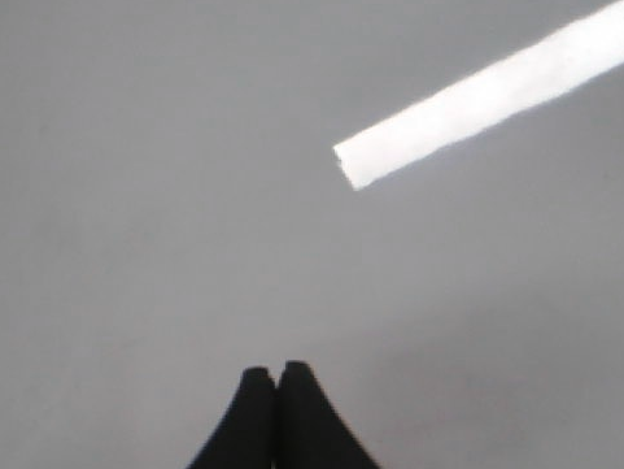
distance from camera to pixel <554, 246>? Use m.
I'd estimate 0.205 m.
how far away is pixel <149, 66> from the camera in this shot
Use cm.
Its depth is about 28.4 cm.
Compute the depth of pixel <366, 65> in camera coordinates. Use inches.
9.5 in or so.
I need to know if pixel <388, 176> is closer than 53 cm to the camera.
Yes.
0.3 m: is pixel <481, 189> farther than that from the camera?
No.
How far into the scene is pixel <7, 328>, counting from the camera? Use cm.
28.3 cm.
